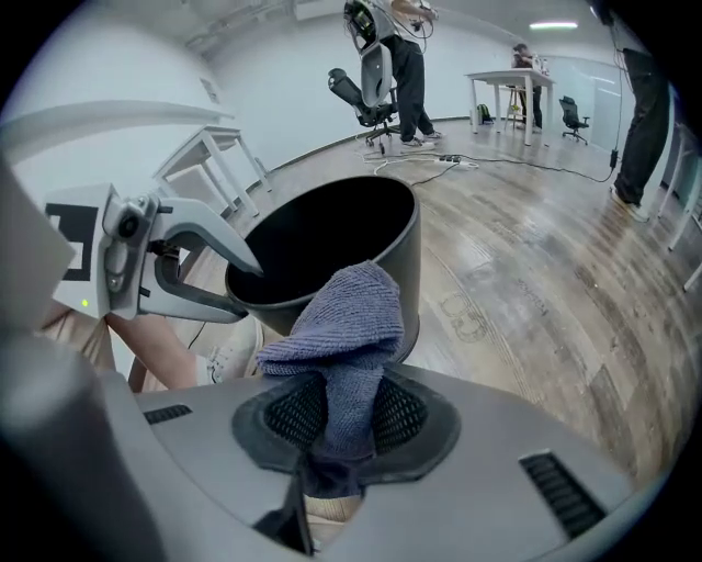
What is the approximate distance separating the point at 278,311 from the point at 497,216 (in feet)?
2.17

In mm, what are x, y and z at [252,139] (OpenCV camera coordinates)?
(-1822, -2645, 2340)

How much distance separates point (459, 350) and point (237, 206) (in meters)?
2.49

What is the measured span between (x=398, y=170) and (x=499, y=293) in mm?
906

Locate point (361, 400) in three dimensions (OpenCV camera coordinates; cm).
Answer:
(0.7, 6.7, 8.0)

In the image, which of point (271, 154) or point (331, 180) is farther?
point (271, 154)

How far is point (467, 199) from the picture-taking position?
51.9 centimetres

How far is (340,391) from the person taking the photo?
8.2 cm

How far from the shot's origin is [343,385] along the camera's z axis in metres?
0.08

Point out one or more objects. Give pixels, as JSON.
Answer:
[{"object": "blue-grey cloth", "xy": [346, 319]}]

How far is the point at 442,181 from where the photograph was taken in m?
0.66

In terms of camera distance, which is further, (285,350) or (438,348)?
(438,348)

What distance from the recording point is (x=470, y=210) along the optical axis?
47.6 cm

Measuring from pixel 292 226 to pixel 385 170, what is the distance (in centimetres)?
98.3

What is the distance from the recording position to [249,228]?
105.6 cm

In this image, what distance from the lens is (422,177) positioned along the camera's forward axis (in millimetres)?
729

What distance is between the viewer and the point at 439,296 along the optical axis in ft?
1.09

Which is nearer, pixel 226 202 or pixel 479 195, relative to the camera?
pixel 479 195
